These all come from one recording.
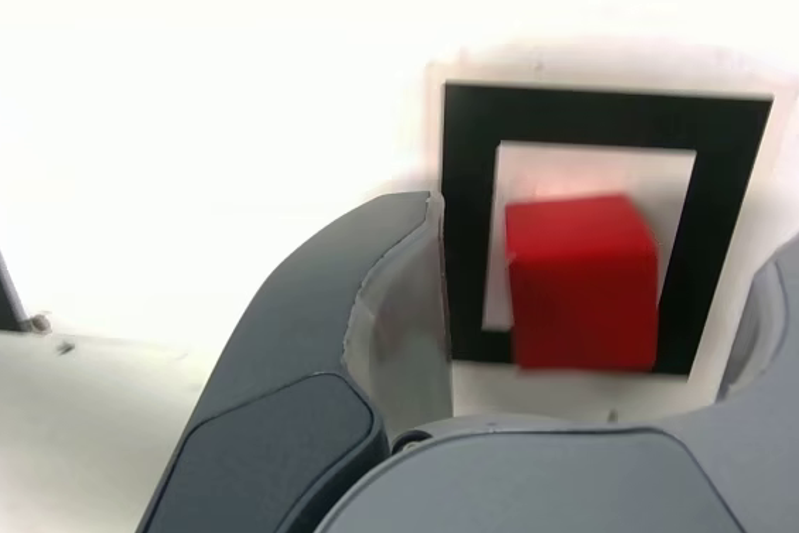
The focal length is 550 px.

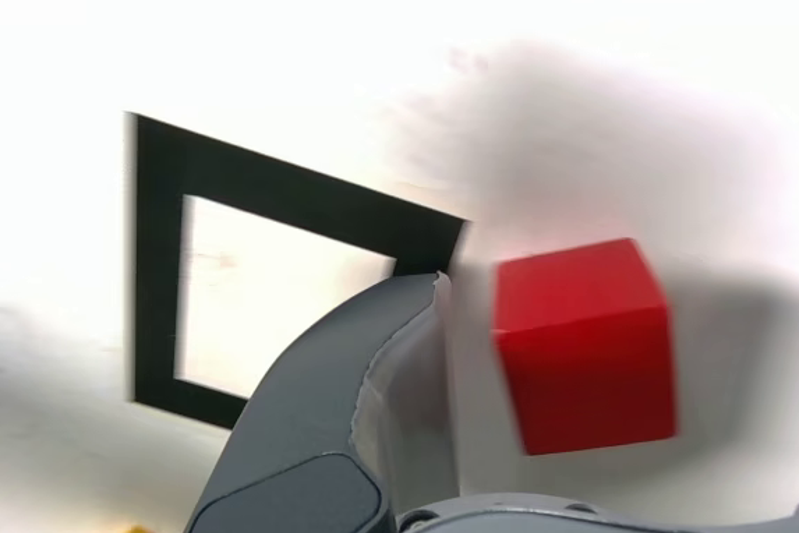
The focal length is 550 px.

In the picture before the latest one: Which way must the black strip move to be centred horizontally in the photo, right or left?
left
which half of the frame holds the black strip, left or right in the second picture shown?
left
